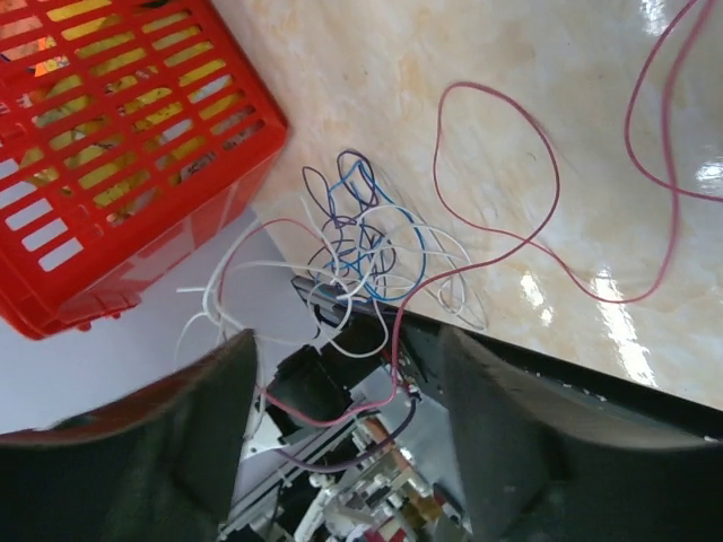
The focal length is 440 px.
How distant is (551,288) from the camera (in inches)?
8.78

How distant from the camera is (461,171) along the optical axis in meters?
0.226

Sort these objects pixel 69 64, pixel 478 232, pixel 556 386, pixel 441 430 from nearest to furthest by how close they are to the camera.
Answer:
pixel 478 232, pixel 556 386, pixel 69 64, pixel 441 430

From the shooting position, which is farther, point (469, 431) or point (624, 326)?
point (624, 326)

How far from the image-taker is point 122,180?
0.312m

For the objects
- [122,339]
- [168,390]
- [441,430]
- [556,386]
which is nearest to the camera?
[168,390]

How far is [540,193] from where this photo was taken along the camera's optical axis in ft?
0.626

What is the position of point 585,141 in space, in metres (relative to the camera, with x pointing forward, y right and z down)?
(0.157, 0.080, -0.048)

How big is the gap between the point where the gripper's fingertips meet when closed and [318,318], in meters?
0.629

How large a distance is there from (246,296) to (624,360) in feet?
2.160

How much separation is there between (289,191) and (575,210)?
36.3 centimetres

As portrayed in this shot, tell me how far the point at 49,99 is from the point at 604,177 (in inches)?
13.30

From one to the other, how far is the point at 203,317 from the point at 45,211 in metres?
0.469

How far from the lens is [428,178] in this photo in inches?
10.03

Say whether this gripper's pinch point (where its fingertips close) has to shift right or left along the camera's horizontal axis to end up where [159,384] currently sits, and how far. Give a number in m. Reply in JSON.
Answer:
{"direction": "left", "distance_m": 0.039}

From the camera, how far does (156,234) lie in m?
0.324

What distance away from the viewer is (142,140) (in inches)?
12.56

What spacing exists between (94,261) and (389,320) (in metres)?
0.282

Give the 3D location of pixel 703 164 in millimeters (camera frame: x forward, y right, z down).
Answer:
(130, 102, -33)

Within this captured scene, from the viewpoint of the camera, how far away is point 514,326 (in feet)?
0.904

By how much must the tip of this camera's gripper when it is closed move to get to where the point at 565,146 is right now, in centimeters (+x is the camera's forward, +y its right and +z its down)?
(1.6, 8.0, -6.9)

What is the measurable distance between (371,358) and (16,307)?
1.125ft

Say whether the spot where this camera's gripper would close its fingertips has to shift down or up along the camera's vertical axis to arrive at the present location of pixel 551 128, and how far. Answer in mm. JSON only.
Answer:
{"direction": "up", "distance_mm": 75}

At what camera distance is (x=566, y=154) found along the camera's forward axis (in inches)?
6.58

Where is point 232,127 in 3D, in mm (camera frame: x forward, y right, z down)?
(346, -102, -116)

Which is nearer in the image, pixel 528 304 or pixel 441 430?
pixel 528 304

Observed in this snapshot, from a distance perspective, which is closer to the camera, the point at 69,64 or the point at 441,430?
the point at 69,64
